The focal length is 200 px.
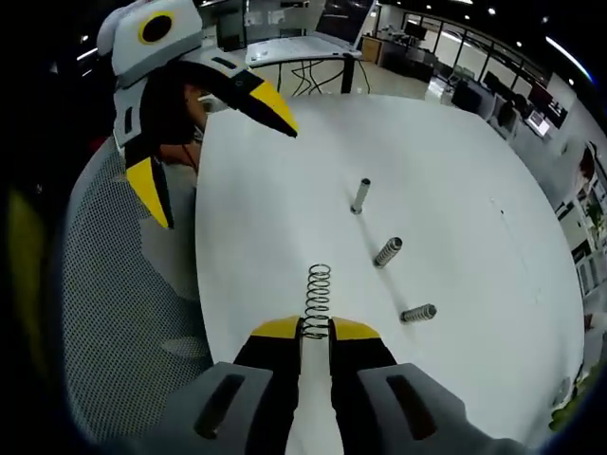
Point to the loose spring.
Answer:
(319, 290)

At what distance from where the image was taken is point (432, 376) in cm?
16.3

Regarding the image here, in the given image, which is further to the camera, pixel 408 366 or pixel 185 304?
pixel 185 304

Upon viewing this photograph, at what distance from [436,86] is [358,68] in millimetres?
2089

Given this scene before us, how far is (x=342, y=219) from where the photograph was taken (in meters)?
0.267

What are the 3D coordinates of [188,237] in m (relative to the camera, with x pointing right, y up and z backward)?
(-0.179, -0.009, -0.253)

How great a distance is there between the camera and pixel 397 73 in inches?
125.48

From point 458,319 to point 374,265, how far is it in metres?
0.149

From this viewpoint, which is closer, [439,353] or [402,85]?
[439,353]

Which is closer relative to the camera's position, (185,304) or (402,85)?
(185,304)

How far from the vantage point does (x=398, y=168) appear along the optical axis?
0.327 metres

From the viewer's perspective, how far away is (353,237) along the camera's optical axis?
25.3cm

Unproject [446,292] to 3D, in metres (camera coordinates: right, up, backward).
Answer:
(0.181, -0.082, -0.218)

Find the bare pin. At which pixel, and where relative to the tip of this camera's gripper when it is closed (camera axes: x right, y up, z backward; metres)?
(360, 194), offset (0.056, 0.107, -0.114)

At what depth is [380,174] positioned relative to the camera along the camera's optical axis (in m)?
0.315

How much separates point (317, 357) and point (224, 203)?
0.780ft

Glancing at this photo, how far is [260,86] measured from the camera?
4.59 inches

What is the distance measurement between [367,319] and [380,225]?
0.128m

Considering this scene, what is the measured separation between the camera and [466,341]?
182mm
